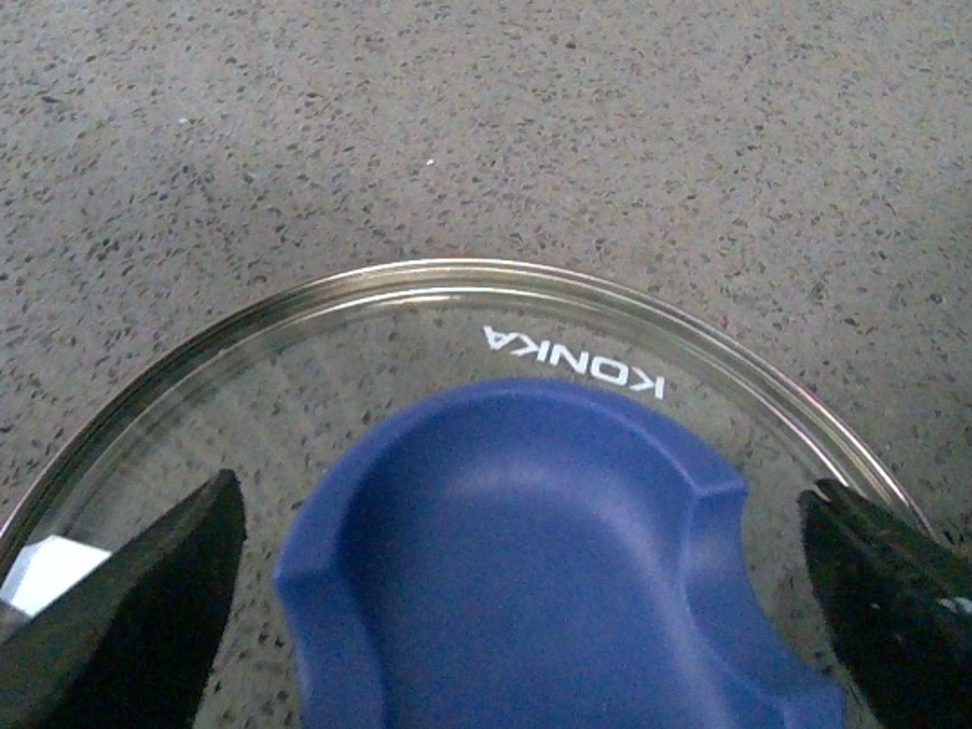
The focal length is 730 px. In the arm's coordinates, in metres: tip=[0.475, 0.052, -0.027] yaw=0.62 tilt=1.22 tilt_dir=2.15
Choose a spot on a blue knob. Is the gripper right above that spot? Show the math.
Blue knob: pixel (542, 592)
Going straight down, the gripper lands at: (512, 500)
Error right in the image: about -0.001 m
Error up in the image: about -0.018 m
Image right, in the arm's axes = (cos(yaw), sin(yaw)) = (cos(0.62), sin(0.62)) = (0.814, 0.581)
Image up, in the arm's axes = (-sin(yaw), cos(yaw)) = (-0.581, 0.814)
Move = error right * image right + error up * image up = -0.001 * (0.814, 0.581) + (-0.018) * (-0.581, 0.814) = (0.010, -0.015) m
Goal = tip + move = (0.475, 0.052) + (0.010, -0.015) = (0.485, 0.037) m
Distance to move = sqrt(0.010^2 + (-0.015)^2) = 0.018 m
Lined up (within 0.02 m)? 0.018 < 0.02, so yes
